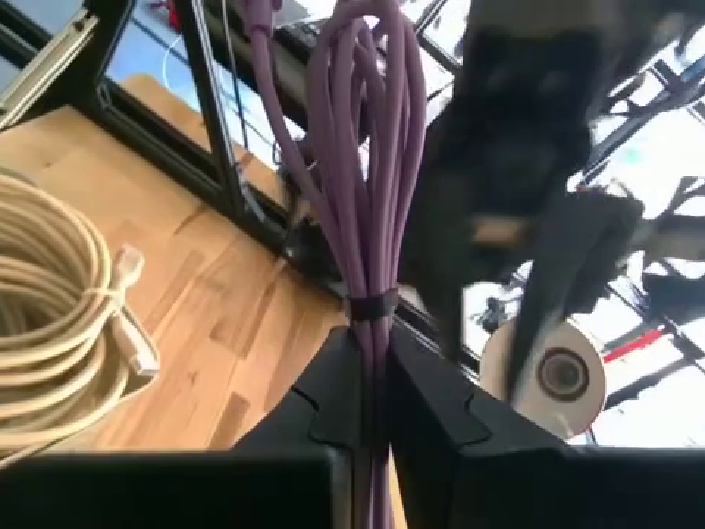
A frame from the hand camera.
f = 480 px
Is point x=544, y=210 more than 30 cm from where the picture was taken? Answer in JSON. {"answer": false}
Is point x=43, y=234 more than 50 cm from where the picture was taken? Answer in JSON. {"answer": false}
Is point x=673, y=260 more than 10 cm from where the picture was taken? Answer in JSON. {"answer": true}
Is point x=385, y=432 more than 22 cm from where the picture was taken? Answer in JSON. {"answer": false}
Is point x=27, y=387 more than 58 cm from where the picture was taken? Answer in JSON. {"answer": false}
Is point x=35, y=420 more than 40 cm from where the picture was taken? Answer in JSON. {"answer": false}
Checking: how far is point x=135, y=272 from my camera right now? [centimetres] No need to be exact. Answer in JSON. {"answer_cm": 33}
